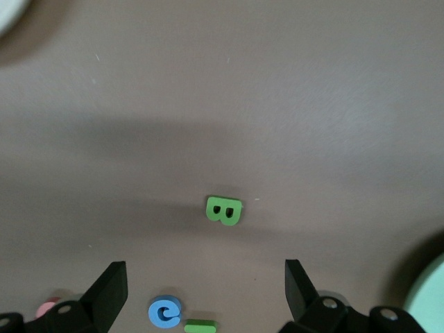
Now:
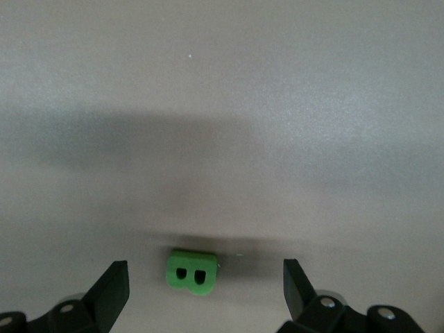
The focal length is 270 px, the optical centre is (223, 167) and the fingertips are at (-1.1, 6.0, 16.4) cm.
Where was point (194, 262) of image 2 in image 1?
[226, 202]
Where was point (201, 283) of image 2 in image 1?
[230, 216]
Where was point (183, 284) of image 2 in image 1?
[218, 217]
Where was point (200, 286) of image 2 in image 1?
[229, 218]
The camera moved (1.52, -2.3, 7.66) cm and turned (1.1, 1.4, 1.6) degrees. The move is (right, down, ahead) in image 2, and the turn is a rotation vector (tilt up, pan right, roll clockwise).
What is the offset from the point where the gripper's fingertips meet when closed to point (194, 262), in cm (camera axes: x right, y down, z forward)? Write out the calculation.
Match in image 1: (226, 202)
Lens distortion: small
Without the rotation = (226, 202) rotated by (-1.1, -1.4, -1.6) degrees = (220, 207)
Disparity in y = 207 - 262 = -55 px
Pixels from centre = 207 - 167 = 40 px
Depth = (focal length * move down - pixels from centre * move ahead) / disparity = (270 * (-2.3) - 40 * 7.66) / (-55) = (-621 - 306.4) / (-55) = -927.4 / (-55) = 16.9 cm
Right of the camera = (x - centre x) * depth / focal length = (194 - 223) * 16.9 / 270 = -1.8 cm
Down from the camera = (y - centre y) * depth / focal length = (262 - 167) * 16.9 / 270 = 5.9 cm
From the fingertips = (right, down, depth) - fingertips = (-1.8, 5.9, 16.9) - (-1.1, 6.0, 16.4) = (-0.7, -0.1, 0.5) cm
Is that point where the fingertips would close? maybe
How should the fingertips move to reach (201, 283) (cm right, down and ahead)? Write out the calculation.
Match in image 1: (230, 216)
Lens distortion: small
Without the rotation = (230, 216) rotated by (-1.1, -1.4, -1.6) degrees = (225, 221)
Disparity in y = 221 - 283 = -62 px
Pixels from centre = 221 - 167 = 54 px
Depth = (focal length * move down - pixels from centre * move ahead) / disparity = (270 * (-2.3) - 54 * 7.66) / (-62) = (-621 - 413.64) / (-62) = -1034.64 / (-62) = 16.7 cm
Right of the camera = (x - centre x) * depth / focal length = (201 - 223) * 16.7 / 270 = -1.4 cm
Down from the camera = (y - centre y) * depth / focal length = (283 - 167) * 16.7 / 270 = 7.2 cm
From the fingertips = (right, down, depth) - fingertips = (-1.4, 7.2, 16.7) - (-1.1, 6.0, 16.4) = (-0.3, 1.2, 0.3) cm
Is that point where the fingertips would close? maybe
